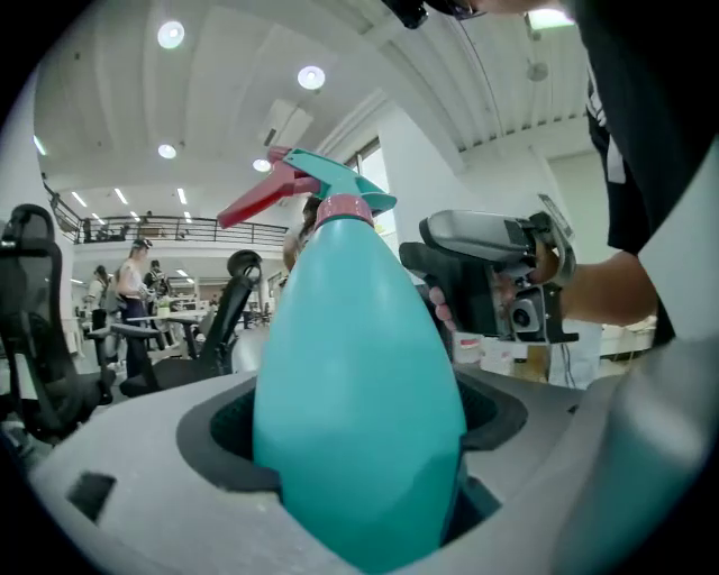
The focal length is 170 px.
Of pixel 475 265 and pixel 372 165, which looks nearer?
pixel 475 265

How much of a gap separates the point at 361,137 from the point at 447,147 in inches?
124.98

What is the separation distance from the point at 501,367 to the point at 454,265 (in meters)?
1.78

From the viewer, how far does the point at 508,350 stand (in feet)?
4.04

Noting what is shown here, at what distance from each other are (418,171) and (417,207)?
65.0 cm

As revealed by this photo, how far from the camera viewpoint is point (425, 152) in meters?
2.31

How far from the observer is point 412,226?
2.70m

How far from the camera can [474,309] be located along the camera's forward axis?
155 mm

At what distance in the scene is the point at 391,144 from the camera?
2.78m

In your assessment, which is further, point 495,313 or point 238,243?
point 238,243

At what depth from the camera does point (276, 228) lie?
19.009 ft

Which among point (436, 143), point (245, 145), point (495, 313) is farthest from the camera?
point (245, 145)

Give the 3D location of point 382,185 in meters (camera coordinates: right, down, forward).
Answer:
(0.522, -2.323, 3.586)

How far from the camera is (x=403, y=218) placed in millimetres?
2803

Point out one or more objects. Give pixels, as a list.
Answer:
- pink collar (344,209)

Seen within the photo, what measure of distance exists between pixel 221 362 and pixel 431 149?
358.0 cm

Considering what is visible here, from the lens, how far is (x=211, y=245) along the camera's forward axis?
4091 millimetres

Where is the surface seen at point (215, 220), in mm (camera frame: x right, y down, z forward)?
(-4653, -2090, 4263)
